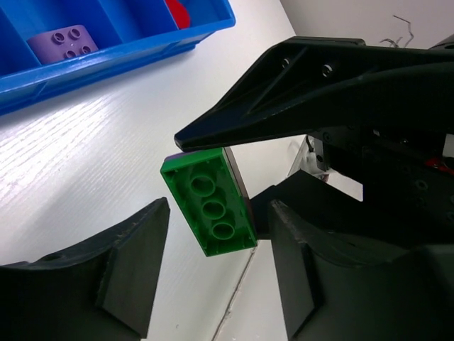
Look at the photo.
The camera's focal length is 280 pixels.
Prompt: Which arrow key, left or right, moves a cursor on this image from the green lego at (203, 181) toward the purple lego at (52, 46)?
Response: left

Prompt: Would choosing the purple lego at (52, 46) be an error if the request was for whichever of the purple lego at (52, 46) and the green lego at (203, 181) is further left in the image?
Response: no

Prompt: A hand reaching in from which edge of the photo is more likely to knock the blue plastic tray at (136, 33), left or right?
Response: left

